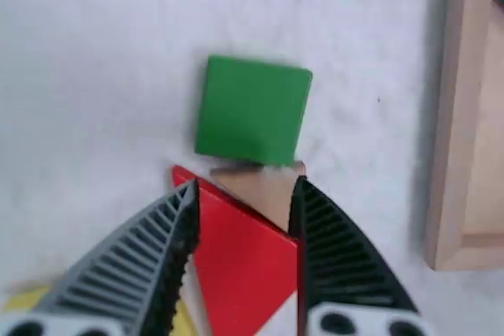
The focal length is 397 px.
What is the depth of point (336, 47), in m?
0.136
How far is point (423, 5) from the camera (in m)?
0.132
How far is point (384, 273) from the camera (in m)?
0.084
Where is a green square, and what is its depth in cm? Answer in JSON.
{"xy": [253, 110], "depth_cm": 13.4}
